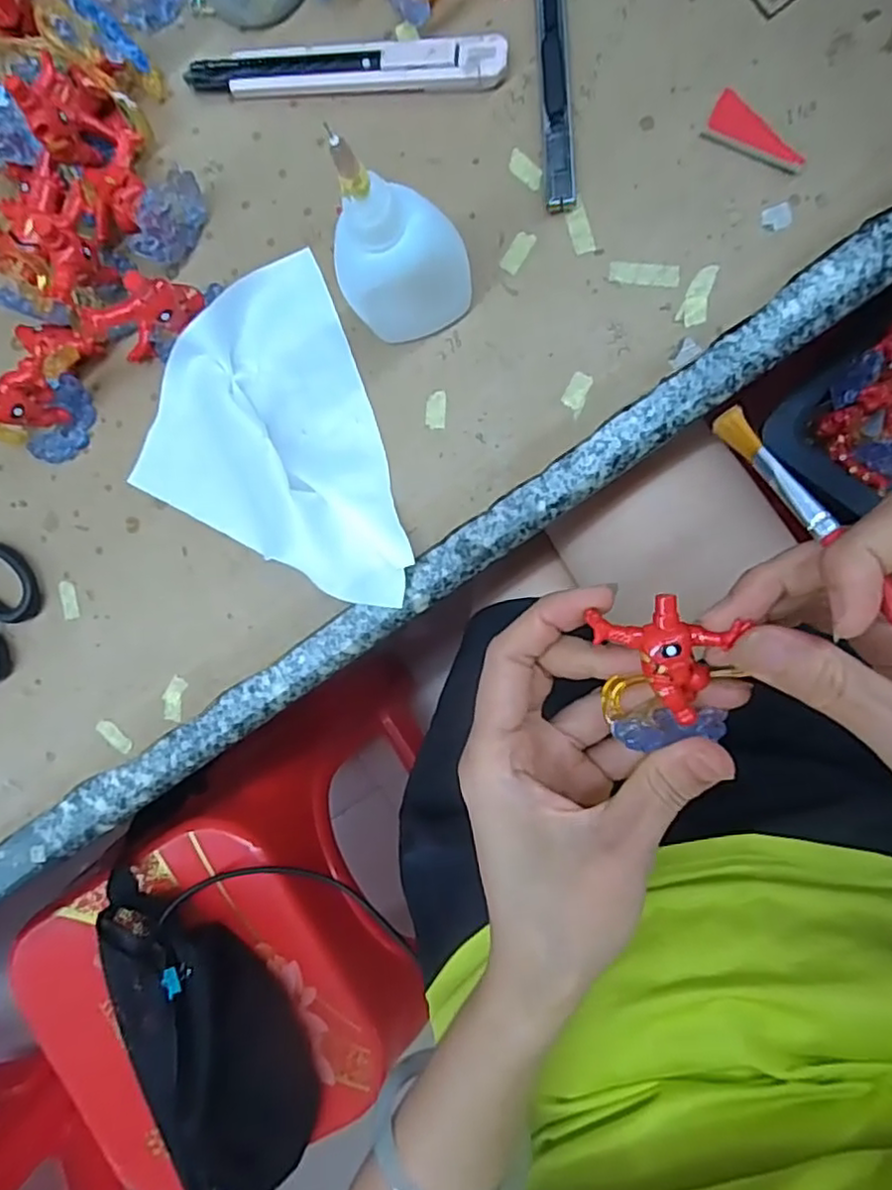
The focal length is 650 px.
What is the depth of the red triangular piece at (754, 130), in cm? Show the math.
Edges: (708, 118), (805, 161)
Physical size parallel to the image plane: about 3.9 cm
Size in the image = sqrt((805 - 708)^2 + (161 - 118)^2) = 106 px
Depth = focal length * physical size / size in the image = 650 * 3.9 / 106 = 23.9 cm
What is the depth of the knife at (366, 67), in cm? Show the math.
Edges: (185, 73), (509, 61)
Physical size parallel to the image plane: about 12.8 cm
Size in the image = sqrt((509 - 185)^2 + (73 - 61)^2) = 324 px
Depth = focal length * physical size / size in the image = 650 * 12.8 / 324 = 25.7 cm
